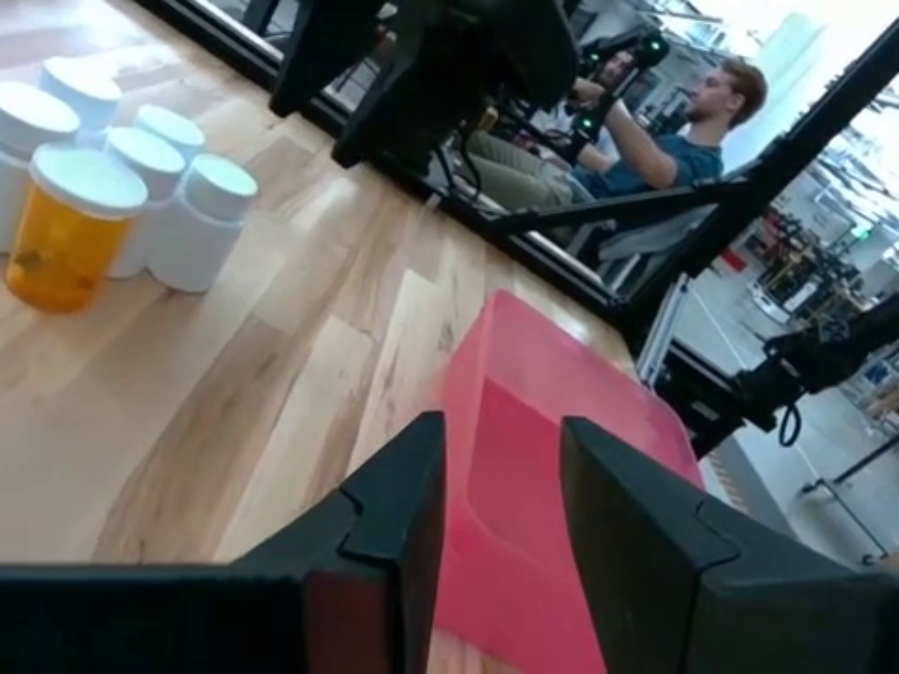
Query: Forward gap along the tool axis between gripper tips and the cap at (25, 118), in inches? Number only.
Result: 7.1
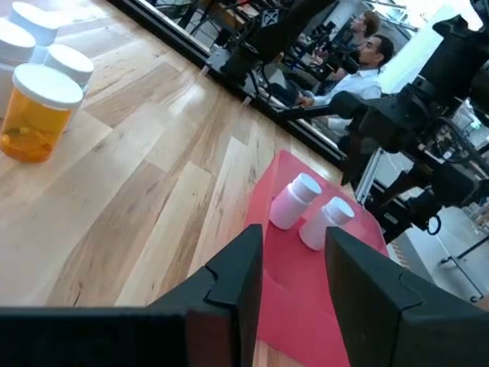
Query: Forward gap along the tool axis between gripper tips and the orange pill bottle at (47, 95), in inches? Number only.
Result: 5.9
